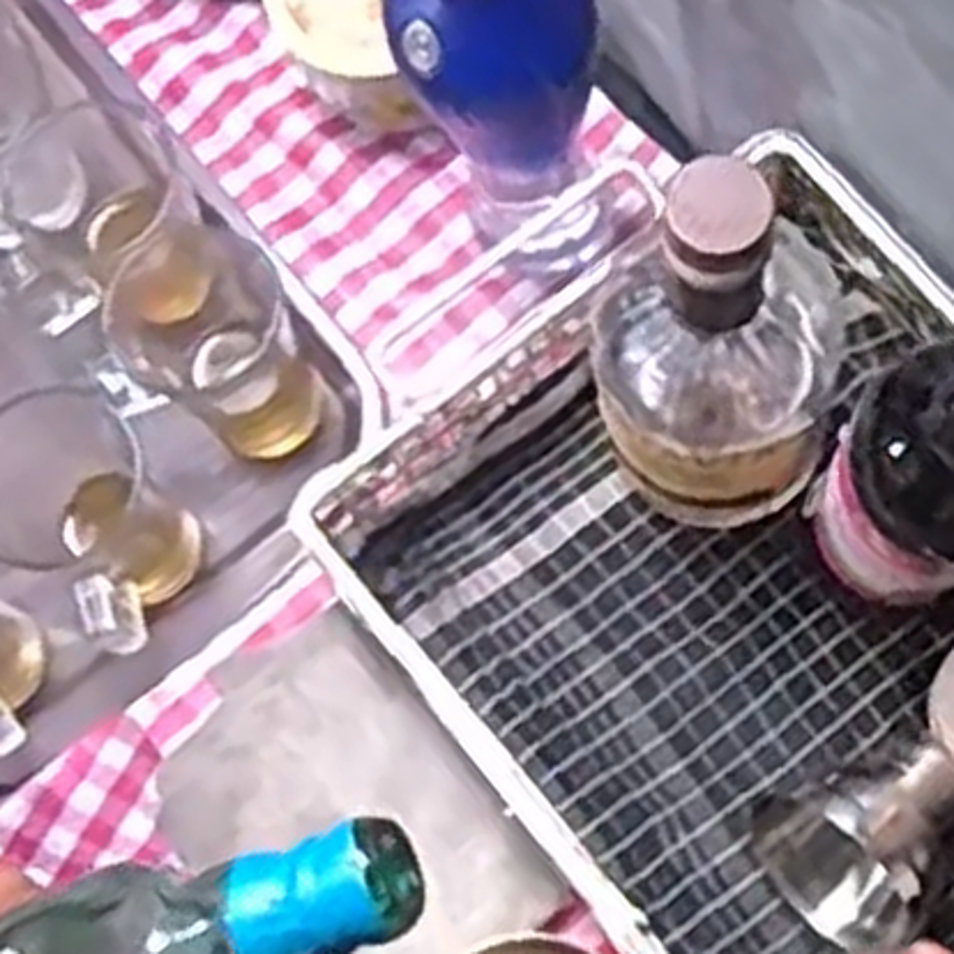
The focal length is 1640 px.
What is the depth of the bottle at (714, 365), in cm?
59.6
